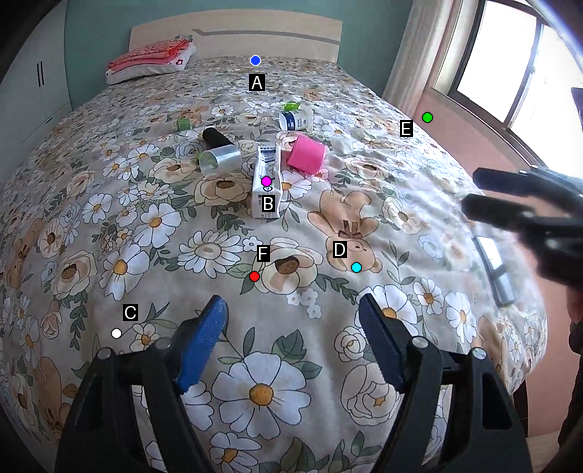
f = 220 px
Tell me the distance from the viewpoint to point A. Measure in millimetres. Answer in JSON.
{"answer_mm": 1164}
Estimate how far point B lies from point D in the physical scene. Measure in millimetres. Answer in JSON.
{"answer_mm": 151}
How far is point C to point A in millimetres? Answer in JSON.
{"answer_mm": 1704}
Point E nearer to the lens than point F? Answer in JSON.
{"answer": false}
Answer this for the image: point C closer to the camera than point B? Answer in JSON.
{"answer": true}
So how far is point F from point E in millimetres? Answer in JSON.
{"answer_mm": 1791}
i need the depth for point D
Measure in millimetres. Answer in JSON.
{"answer_mm": 253}
